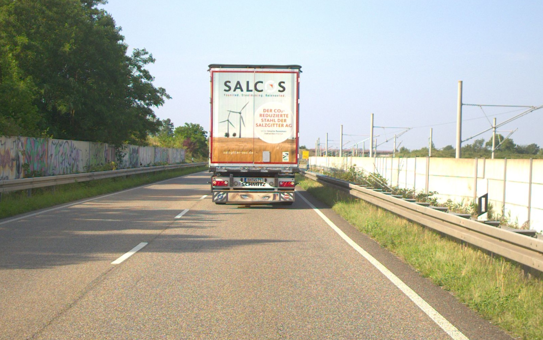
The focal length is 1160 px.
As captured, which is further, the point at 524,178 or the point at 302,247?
the point at 524,178

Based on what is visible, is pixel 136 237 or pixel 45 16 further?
pixel 45 16

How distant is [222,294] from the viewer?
12.6 metres

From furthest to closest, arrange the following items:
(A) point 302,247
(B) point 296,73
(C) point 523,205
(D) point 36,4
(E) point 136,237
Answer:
(D) point 36,4, (C) point 523,205, (B) point 296,73, (E) point 136,237, (A) point 302,247

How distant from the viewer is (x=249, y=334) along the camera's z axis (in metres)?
10.0

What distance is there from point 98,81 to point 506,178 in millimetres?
22683

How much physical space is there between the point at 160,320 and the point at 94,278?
365 cm

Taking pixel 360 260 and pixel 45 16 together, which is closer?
pixel 360 260

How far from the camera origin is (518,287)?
42.6 feet

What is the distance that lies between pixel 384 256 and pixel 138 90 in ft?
175

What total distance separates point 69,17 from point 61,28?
0.76 metres

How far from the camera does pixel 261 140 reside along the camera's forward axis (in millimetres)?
31817

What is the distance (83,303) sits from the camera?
11.9 meters

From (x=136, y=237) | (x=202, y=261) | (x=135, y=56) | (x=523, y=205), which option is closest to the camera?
(x=202, y=261)

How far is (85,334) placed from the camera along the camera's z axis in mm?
9873

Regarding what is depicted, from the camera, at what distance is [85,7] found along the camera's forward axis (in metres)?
60.0

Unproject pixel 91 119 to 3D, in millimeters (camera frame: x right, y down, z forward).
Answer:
(-9482, -2661, 61089)

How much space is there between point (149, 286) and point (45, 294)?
4.57 feet

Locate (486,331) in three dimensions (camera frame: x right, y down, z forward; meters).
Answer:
(1.89, 1.41, 10.19)

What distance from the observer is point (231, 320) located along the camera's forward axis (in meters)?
10.8

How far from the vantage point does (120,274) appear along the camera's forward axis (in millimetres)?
14655

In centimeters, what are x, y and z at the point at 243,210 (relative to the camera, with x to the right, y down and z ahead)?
(-75, 109, 3131)

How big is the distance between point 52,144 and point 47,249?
100 feet
